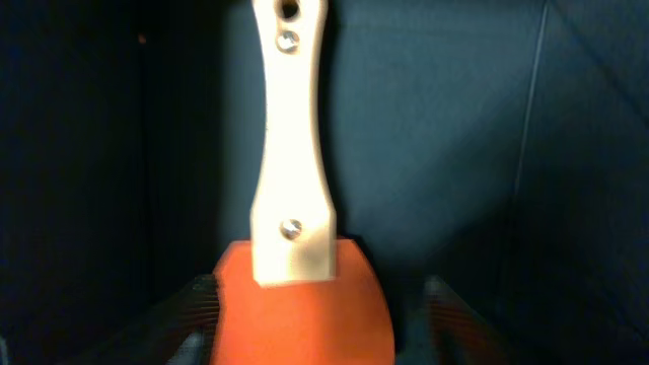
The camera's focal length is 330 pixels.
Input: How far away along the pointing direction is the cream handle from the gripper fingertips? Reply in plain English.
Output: 5.0 cm forward.
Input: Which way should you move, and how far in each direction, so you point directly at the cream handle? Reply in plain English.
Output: 1.3 cm to the left and 0.1 cm up, roughly.
